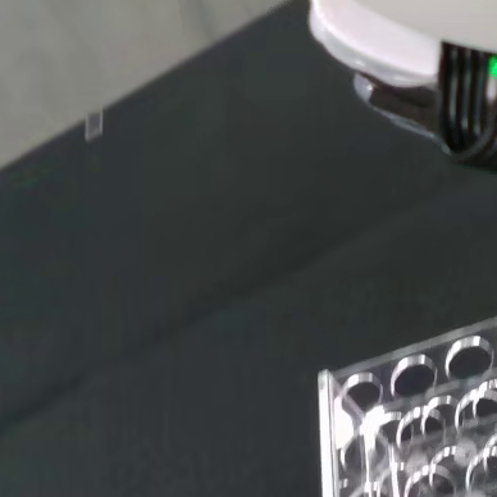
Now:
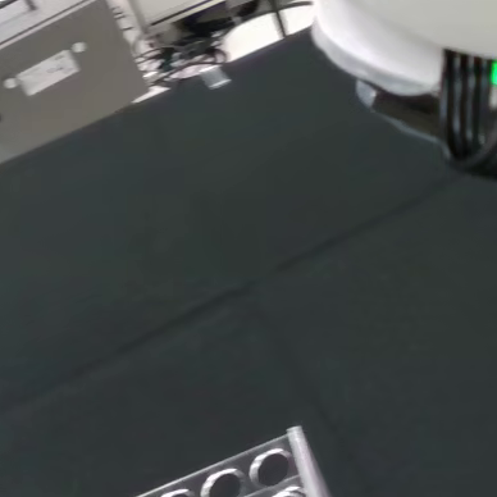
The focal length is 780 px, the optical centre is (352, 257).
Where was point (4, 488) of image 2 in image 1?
[470, 262]
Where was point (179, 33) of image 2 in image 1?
out of view
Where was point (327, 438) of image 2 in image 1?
out of view
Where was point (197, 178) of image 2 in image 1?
out of view
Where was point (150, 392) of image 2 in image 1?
out of view
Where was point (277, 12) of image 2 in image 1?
out of view
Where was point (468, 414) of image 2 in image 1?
out of view
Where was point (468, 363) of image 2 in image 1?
out of view
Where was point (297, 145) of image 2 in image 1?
out of view
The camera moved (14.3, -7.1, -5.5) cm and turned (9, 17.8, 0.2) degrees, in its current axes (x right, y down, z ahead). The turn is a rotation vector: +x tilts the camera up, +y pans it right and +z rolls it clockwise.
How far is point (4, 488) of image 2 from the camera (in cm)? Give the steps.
Match in image 1: (470, 262)
Lens distortion: too large to triangulate
Estimated depth ≈ 48.5 cm
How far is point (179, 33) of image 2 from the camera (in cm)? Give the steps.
Match in image 1: out of view, so can't triangulate
Estimated depth ≈ 245.6 cm
